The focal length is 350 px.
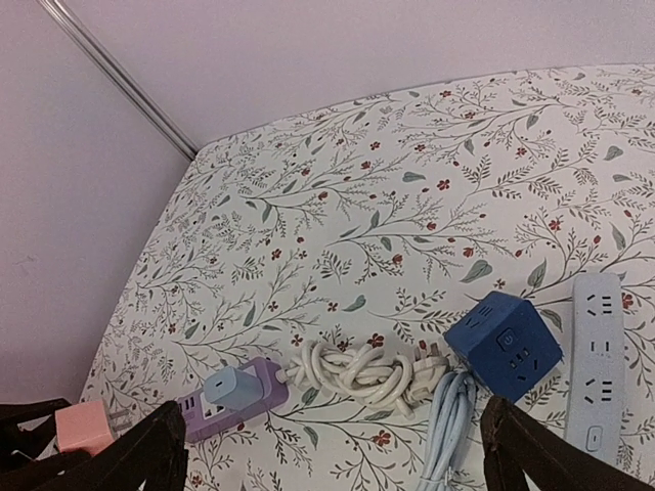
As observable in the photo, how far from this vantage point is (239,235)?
0.53m

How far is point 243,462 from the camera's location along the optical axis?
318 millimetres

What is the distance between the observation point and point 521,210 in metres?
0.33

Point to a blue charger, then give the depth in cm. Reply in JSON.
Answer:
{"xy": [227, 389], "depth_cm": 29.3}

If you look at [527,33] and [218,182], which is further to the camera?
[218,182]

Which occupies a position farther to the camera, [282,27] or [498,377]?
[282,27]

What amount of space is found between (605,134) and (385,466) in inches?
17.31

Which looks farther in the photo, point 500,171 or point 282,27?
point 282,27

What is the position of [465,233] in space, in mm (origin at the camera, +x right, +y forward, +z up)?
(144, 351, 10)

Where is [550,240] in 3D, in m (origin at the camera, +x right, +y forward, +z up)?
(0.218, 0.297, 0.003)

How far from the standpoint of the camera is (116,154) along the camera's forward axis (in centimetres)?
66.9

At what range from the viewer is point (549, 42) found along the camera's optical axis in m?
0.39

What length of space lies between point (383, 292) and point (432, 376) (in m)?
0.12

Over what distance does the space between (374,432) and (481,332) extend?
0.14 meters

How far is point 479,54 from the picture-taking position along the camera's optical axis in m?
0.45

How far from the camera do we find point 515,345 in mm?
206

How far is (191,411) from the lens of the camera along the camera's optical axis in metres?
0.35

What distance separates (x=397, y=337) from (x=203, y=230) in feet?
1.36
